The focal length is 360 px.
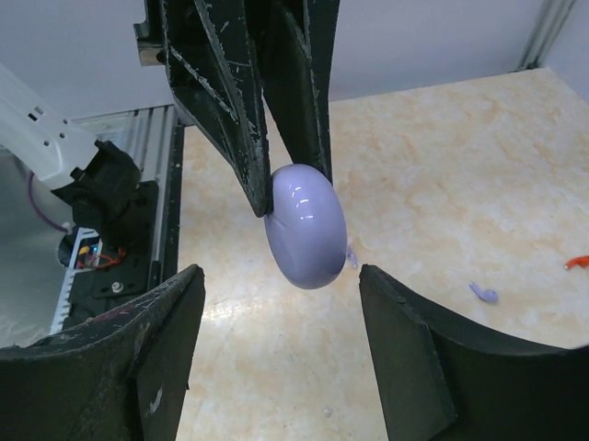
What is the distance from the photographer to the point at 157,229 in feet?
1.735

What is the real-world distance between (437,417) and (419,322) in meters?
0.021

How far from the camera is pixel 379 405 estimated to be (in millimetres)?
369

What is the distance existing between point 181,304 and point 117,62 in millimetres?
668

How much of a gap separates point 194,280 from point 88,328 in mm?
49

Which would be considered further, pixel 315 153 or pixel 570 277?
pixel 570 277

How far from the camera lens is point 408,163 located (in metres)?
0.566

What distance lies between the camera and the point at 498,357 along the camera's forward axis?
0.179ft

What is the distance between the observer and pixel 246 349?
41.5cm

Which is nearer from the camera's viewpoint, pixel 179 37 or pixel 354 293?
pixel 179 37

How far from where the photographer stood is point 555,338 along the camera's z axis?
15.44 inches

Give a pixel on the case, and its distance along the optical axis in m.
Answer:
(306, 227), 0.122 m

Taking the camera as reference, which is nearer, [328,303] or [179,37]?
[179,37]

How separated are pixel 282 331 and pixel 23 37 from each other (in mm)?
625

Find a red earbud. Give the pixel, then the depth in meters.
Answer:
(577, 262), 0.437 meters

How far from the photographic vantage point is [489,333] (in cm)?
7.9

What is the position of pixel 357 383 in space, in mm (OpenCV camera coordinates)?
(67, 171, 384)

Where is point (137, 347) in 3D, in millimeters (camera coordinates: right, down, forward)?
(-36, 28, 82)

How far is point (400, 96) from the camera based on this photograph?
0.669 metres
